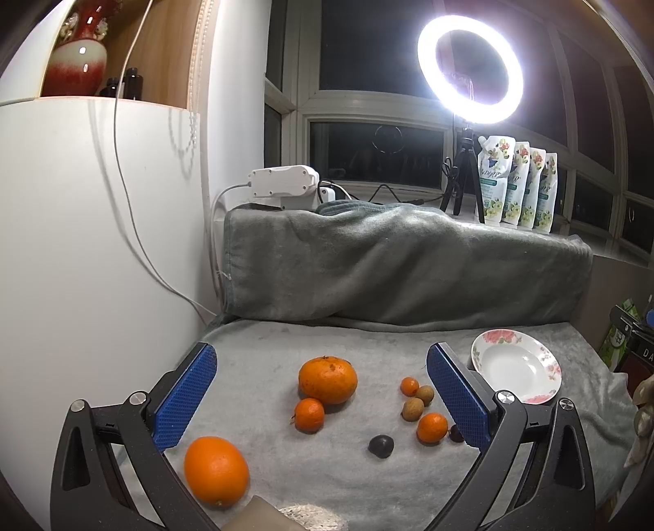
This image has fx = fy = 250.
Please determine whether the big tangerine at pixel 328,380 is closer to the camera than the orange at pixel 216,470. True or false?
false
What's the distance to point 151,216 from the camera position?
27.8 cm
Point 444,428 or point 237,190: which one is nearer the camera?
point 444,428
